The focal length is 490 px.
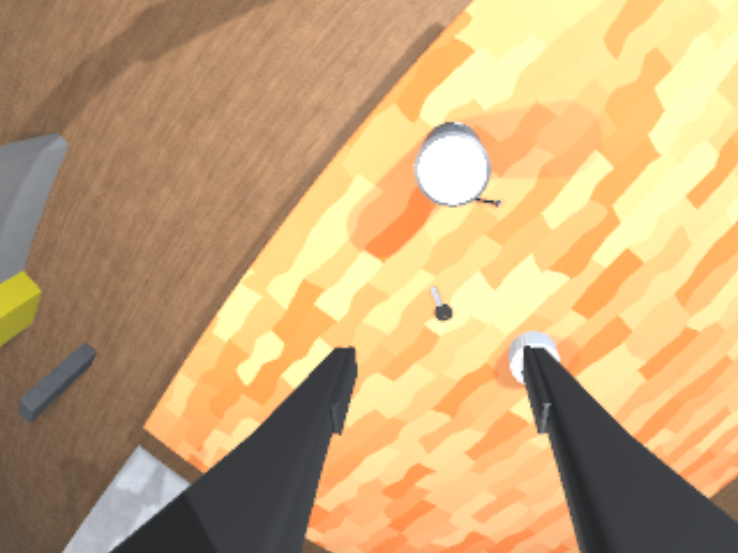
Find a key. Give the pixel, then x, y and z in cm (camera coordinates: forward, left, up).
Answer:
[441, 307], at (58.0, -8.7, -3.8)

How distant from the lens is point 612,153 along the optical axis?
48.0 cm

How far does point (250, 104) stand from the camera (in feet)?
3.923

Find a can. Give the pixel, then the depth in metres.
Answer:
(453, 164), 0.398 metres

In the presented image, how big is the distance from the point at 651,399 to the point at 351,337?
426 mm

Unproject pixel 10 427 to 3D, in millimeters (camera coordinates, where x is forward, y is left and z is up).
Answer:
(1978, 1862, -787)

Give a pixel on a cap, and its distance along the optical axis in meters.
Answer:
(529, 339), 0.562 meters

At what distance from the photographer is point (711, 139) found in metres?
0.449

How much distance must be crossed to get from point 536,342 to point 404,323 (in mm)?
162

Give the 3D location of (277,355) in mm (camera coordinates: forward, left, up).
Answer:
(651, 124, -107)

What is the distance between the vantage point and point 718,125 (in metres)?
0.441

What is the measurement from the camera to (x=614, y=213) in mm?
505

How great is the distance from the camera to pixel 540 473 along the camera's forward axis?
666 mm

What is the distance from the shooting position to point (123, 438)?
5.848ft

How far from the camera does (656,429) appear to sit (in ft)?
2.000
